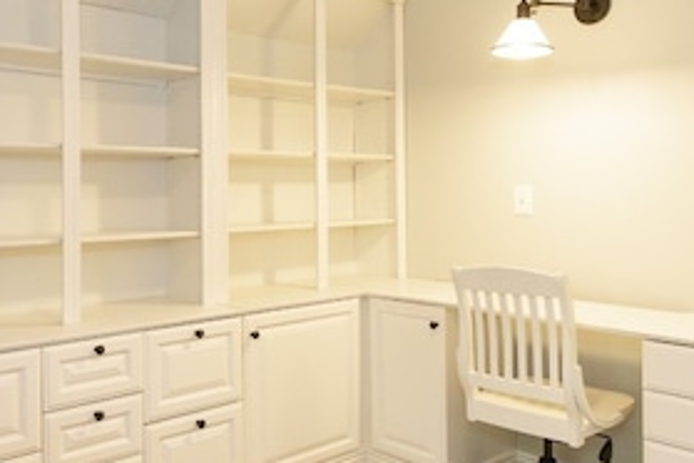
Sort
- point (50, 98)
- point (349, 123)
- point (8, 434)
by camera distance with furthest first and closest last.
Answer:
point (349, 123), point (50, 98), point (8, 434)

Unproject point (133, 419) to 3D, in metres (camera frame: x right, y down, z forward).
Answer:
(-0.76, 0.66, 2.51)

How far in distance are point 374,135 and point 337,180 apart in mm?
312

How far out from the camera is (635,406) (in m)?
2.97

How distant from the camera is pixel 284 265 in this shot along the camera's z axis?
3658 mm

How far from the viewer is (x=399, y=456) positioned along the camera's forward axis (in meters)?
3.26

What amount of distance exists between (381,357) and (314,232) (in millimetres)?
746

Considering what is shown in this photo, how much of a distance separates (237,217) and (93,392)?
1259mm

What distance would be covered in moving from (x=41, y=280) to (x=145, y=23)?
117 cm

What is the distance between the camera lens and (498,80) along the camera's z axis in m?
3.38

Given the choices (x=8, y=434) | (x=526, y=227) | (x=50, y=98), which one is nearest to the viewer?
(x=8, y=434)

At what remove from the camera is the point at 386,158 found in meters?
3.73

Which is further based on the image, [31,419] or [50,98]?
[50,98]

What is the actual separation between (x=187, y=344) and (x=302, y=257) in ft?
3.81

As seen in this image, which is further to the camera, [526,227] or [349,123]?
[349,123]

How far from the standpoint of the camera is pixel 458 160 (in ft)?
11.7

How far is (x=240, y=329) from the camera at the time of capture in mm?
2849

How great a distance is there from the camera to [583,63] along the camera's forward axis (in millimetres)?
3116

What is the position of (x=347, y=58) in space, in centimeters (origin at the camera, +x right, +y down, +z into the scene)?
(-2, -95, 393)

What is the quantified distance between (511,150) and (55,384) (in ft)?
7.13

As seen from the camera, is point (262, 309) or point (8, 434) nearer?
point (8, 434)

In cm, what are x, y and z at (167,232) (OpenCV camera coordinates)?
(-72, 0, 282)

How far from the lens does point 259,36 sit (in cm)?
348
